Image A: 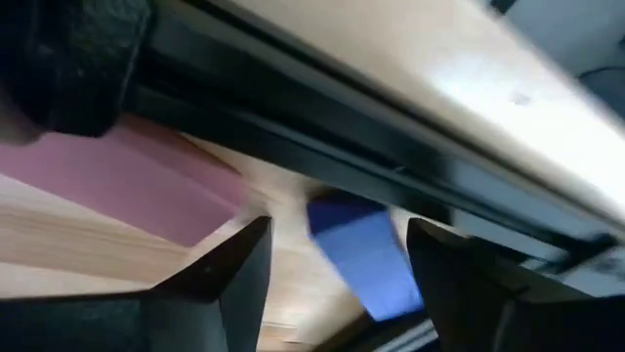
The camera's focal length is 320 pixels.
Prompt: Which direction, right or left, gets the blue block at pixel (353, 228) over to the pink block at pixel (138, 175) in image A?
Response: Left

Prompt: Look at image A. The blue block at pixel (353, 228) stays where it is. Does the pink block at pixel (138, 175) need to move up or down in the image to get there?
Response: Down

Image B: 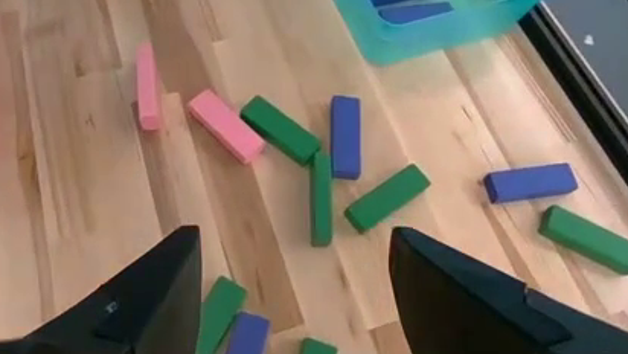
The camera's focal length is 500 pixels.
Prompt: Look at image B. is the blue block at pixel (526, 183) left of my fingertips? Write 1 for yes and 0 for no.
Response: 0

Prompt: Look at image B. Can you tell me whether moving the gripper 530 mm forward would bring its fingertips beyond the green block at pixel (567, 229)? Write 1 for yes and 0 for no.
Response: 1

